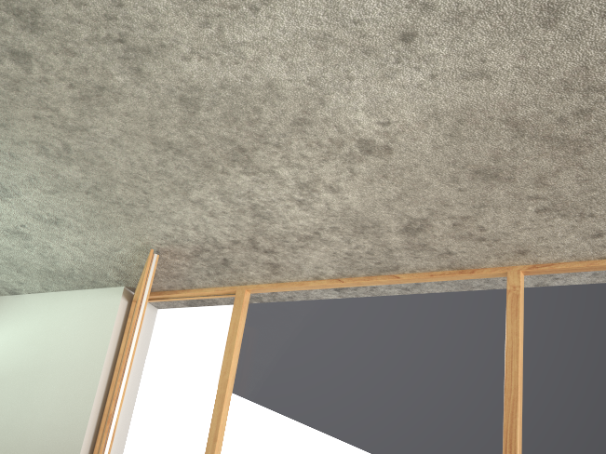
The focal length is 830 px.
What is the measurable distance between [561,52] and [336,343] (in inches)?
101

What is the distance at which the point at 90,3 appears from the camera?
10.9 feet

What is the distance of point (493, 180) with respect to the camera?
4.12 meters

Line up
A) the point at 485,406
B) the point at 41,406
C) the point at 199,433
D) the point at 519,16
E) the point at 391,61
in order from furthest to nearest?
the point at 199,433 > the point at 41,406 > the point at 485,406 > the point at 391,61 > the point at 519,16

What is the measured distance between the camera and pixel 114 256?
5662 millimetres

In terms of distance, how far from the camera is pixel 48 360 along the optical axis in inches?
242

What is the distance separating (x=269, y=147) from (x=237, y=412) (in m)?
2.02

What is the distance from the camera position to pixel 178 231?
515 centimetres

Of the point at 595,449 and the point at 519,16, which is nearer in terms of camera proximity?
the point at 519,16

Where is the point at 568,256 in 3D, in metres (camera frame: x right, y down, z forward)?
(1.47, 0.16, 4.71)

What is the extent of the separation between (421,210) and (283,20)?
159 centimetres

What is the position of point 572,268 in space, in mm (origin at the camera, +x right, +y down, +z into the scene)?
(1499, 229, 4760)

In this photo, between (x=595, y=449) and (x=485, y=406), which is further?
(x=485, y=406)

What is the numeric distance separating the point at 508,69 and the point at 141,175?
2142 mm

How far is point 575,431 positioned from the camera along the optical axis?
14.3 feet

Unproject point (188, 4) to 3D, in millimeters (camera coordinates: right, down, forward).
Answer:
(-458, -894, 3252)

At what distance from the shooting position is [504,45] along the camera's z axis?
3.24 metres

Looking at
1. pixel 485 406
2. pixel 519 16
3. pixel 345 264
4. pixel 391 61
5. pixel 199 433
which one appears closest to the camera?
pixel 519 16

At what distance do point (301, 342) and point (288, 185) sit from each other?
1344 mm

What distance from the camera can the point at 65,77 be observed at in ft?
12.5

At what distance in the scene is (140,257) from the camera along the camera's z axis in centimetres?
561

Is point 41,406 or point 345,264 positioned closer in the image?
point 345,264

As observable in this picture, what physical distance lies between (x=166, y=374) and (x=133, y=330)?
1722 cm
